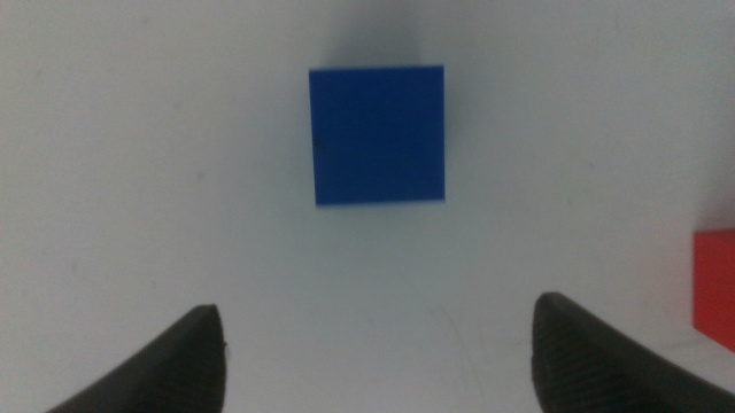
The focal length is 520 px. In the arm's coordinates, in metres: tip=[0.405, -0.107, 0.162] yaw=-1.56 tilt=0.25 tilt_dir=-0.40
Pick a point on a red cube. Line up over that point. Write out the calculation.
Red cube: at (713, 241)
Where the gripper would land: (348, 235)
Error right in the image ≈ 0.174 m
Error up in the image ≈ -0.009 m
Image right, in the arm's axes = (cos(yaw), sin(yaw)) = (cos(-1.56), sin(-1.56)) = (0.011, -1.000)
Image up, in the arm's axes = (-sin(yaw), cos(yaw)) = (1.000, 0.011)
Move = error right × image right + error up × image up = 0.174 × (0.011, -1.000) + (-0.009) × (1.000, 0.011) = (-0.007, -0.174) m
New position = tip + move = (0.405, -0.107) + (-0.007, -0.174) = (0.398, -0.281) m
Distance to move = √((-0.007)² + (-0.174)²) = 0.174 m
Lined up before moving (within 0.02 m)? 0.174 ≥ 0.02, so no
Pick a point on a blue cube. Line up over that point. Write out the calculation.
Blue cube: at (376, 104)
Where the gripper would land: (348, 235)
Error right in the image ≈ 0.010 m
Error up in the image ≈ 0.058 m
Image right, in the arm's axes = (cos(yaw), sin(yaw)) = (cos(-1.56), sin(-1.56)) = (0.011, -1.000)
Image up, in the arm's axes = (-sin(yaw), cos(yaw)) = (1.000, 0.011)
Move = error right × image right + error up × image up = 0.010 × (0.011, -1.000) + 0.058 × (1.000, 0.011) = (0.058, -0.009) m
New position = tip + move = (0.405, -0.107) + (0.058, -0.009) = (0.463, -0.116) m
Distance to move = √(0.058² + (-0.009)²) = 0.059 m
Lined up before moving (within 0.02 m)? 0.059 ≥ 0.02, so no
